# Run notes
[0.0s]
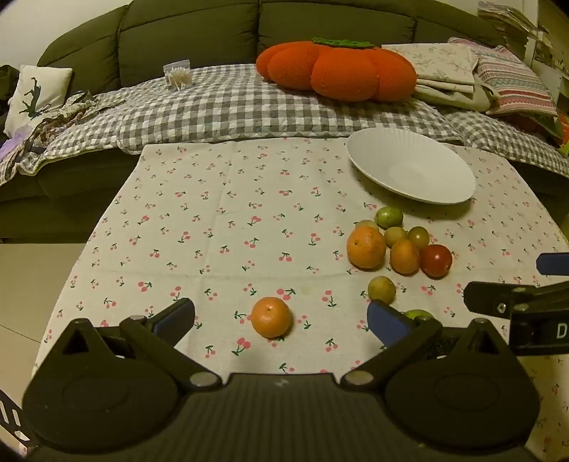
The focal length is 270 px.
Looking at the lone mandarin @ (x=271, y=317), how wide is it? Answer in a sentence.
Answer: A grasp on the lone mandarin @ (x=271, y=317) requires a jaw opening of about 4 centimeters.
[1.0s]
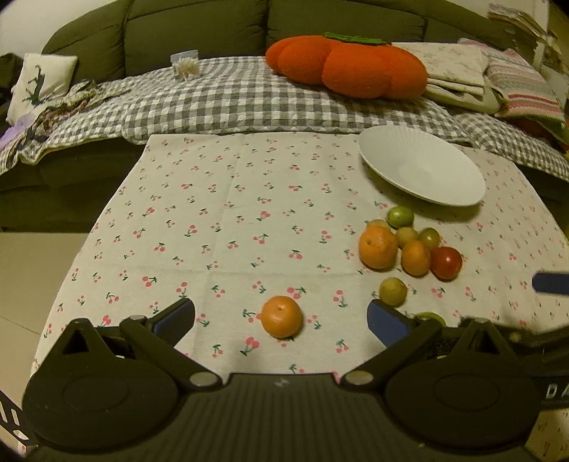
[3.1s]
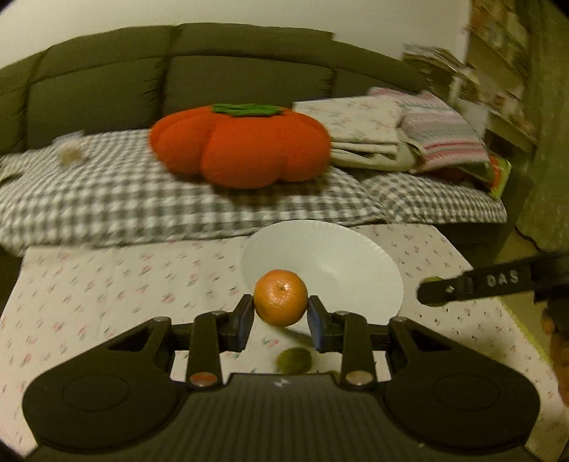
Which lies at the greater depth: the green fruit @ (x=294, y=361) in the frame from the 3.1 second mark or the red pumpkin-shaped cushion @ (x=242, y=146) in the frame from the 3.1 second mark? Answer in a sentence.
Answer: For the green fruit @ (x=294, y=361) in the frame from the 3.1 second mark versus the red pumpkin-shaped cushion @ (x=242, y=146) in the frame from the 3.1 second mark, the deeper object is the red pumpkin-shaped cushion.
